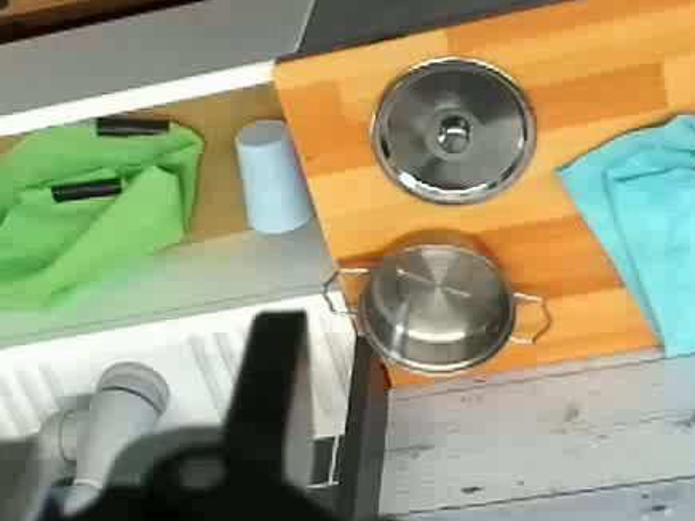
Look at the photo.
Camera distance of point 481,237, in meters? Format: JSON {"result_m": 0.745}
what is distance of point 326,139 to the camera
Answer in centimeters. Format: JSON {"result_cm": 72.4}
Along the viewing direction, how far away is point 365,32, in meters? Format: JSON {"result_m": 0.712}
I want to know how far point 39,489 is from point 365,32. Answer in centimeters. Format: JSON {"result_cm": 62.1}
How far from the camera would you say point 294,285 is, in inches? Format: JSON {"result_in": 32.0}
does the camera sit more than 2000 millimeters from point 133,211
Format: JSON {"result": false}
